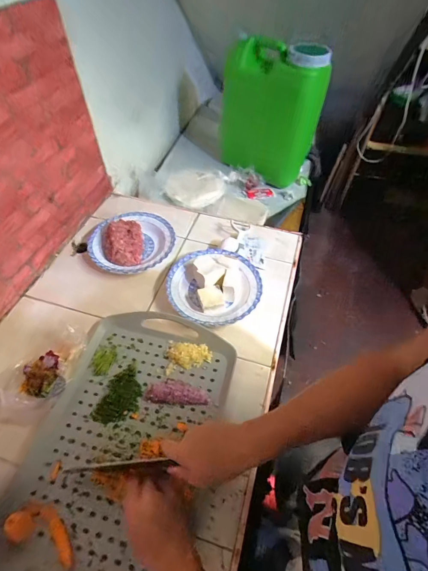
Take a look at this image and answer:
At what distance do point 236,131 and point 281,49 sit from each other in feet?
1.58

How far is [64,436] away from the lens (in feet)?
1.77

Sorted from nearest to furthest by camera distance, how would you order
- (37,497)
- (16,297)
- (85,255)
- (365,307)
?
(37,497) < (16,297) < (85,255) < (365,307)

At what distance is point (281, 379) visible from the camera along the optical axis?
2.103ft

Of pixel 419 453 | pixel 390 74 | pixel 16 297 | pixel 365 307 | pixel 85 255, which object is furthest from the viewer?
pixel 390 74

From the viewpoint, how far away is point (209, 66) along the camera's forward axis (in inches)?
49.36

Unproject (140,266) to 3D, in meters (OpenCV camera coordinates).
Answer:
(-0.178, -0.045, 0.741)

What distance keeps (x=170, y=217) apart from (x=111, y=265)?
22.0 centimetres

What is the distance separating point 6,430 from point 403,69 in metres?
2.96

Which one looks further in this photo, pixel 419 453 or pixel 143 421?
pixel 143 421

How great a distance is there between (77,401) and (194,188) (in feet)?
2.73

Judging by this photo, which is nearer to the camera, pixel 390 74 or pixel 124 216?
pixel 124 216

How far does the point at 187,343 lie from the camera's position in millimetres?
630

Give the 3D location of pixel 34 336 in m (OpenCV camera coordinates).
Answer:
(-0.385, 0.110, 0.653)

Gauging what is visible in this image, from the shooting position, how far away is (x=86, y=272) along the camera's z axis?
750 millimetres

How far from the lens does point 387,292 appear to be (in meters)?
1.88

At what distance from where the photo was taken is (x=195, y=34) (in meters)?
1.08

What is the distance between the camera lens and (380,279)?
6.323ft

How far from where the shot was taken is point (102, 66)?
1.08 metres

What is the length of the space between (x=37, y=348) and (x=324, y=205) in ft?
7.41

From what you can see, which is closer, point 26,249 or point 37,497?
point 37,497

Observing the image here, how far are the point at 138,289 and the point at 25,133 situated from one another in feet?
1.26

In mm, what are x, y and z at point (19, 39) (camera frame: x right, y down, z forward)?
(-342, -434, 538)
